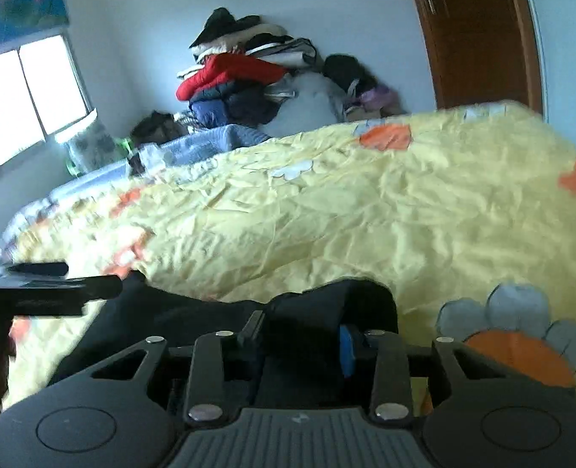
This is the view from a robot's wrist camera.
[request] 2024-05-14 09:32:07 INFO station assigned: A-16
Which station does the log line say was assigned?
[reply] The log line says station A-16 was assigned.
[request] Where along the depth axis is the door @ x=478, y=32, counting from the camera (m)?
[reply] 1.66 m
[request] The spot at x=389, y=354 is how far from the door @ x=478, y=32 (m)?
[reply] 2.55 m
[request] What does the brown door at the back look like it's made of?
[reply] Wood
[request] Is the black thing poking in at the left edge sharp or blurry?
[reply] Blurry
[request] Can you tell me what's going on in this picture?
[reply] A bed with a pale yellow, patterned cover fills most of the view, with a crumpled dark garment lying on it near the black gripper parts. Behind the bed is a pile of folded clothes, including a bright red item. A bright window is on the left and a brown door stands at the back right.
